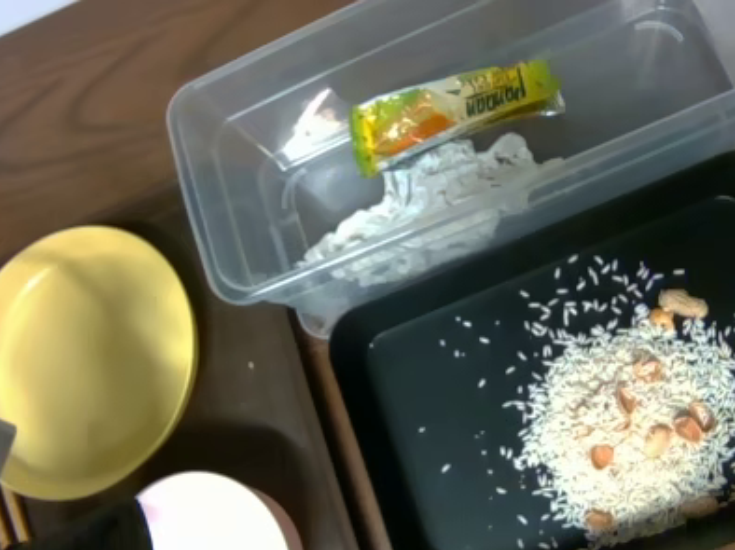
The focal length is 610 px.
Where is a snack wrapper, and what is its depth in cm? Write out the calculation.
Pixel: (411, 120)
Edges: (353, 144), (552, 76)
Span in pixels = √((552 - 353)² + (144 - 76)²) = 210 px
Physical span ≈ 13.2 cm
Depth = focal length · physical span / span in pixels = 610 · 13.2 / 210 = 38.3 cm
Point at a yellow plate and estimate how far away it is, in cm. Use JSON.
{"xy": [79, 342], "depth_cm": 42.6}
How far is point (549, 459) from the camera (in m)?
0.351
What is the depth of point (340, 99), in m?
0.370
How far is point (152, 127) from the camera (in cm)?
45.3
